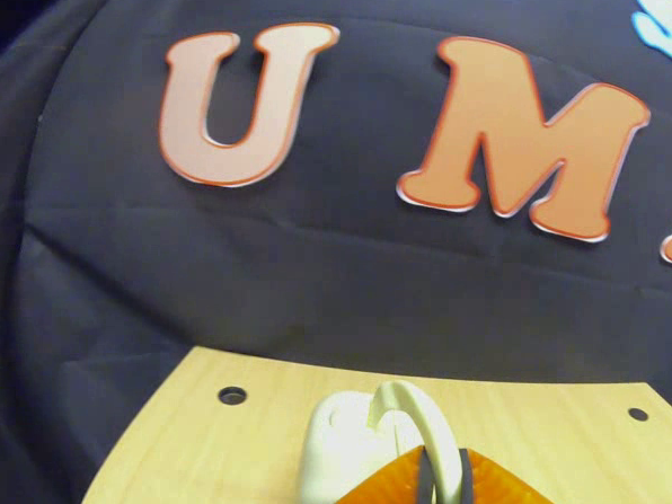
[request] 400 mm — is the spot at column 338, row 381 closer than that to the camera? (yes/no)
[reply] no
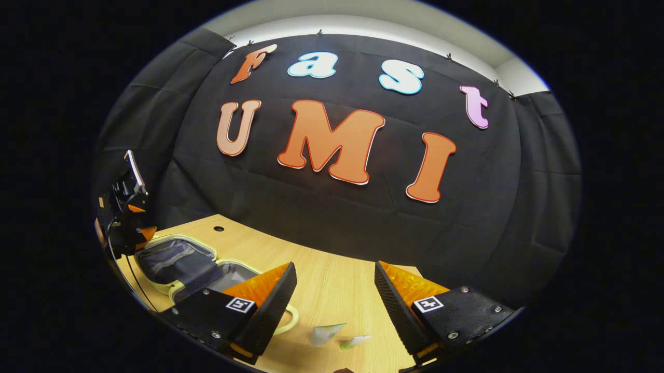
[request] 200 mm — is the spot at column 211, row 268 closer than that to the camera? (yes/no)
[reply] no
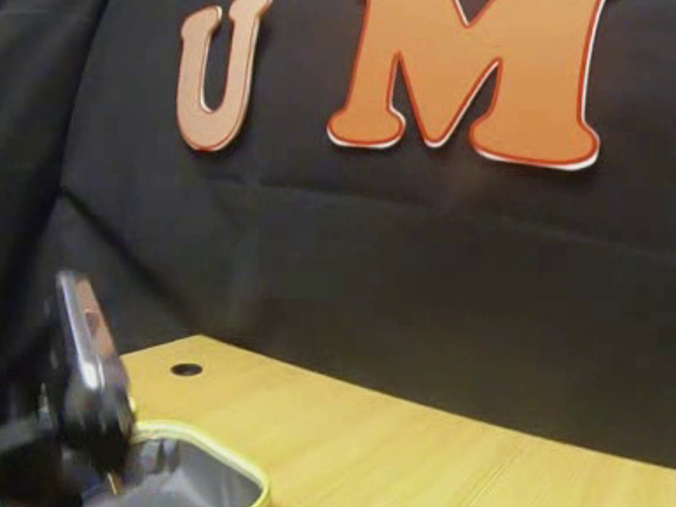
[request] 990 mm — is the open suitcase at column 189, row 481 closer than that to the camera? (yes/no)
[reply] yes
